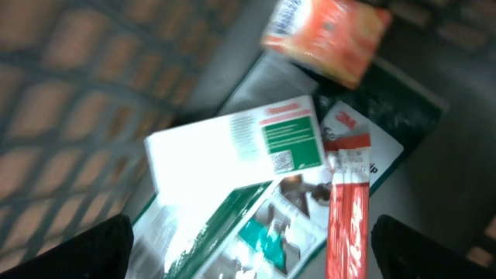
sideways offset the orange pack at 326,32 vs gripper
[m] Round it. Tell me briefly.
Approximately 0.05 metres right.
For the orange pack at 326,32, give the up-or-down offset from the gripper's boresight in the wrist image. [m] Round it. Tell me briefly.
Should be 0.06 metres up.
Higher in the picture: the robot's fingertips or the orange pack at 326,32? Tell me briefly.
In the picture, the orange pack at 326,32 appears higher than the robot's fingertips.
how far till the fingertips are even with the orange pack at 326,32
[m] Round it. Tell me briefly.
Around 0.11 metres to go.
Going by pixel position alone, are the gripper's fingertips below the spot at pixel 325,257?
No.
